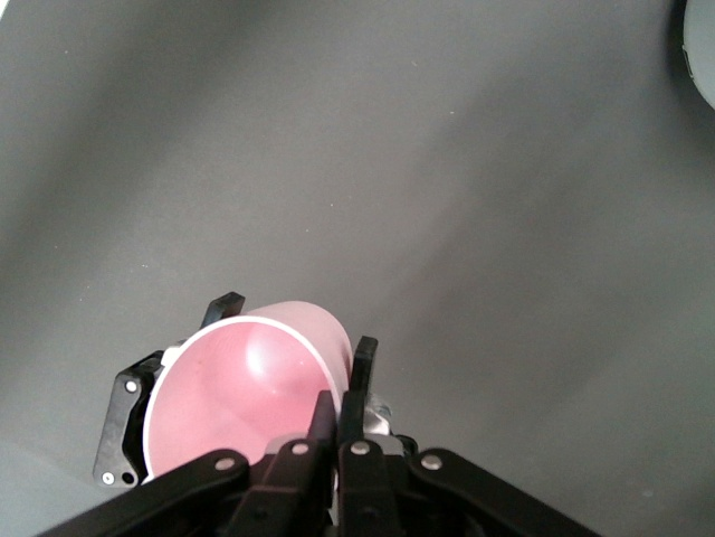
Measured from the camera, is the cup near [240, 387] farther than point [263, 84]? No
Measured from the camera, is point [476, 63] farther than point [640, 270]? No
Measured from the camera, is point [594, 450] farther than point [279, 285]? Yes
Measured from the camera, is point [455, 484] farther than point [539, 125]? No
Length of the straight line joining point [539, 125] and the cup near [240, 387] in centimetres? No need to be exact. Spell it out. Forty-one centimetres
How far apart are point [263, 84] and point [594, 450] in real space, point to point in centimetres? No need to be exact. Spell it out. Sixty-six centimetres
